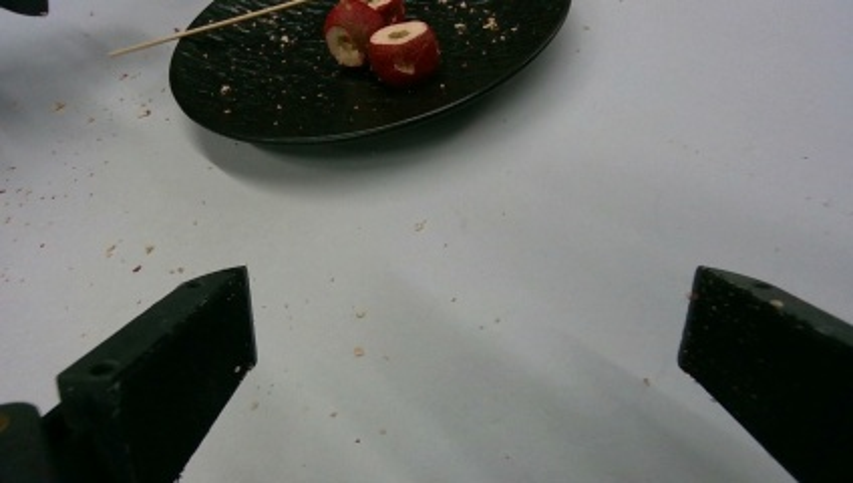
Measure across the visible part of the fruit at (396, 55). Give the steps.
Real span ~ 3.0 cm
Edge pixels: (370, 65), (437, 42)
Span in the image = sqrt((437 - 370)**2 + (65 - 42)**2) = 71 px
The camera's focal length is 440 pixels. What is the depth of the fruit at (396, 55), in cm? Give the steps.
Depth = focal length * real span / span in the image = 440 * 3.0 / 71 = 18.6 cm
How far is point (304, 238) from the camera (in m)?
0.170
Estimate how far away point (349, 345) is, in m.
0.140
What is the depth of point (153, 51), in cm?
29.1
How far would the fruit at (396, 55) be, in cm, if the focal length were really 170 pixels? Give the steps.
Depth = focal length * real span / span in the image = 170 * 3.0 / 71 = 7.2 cm
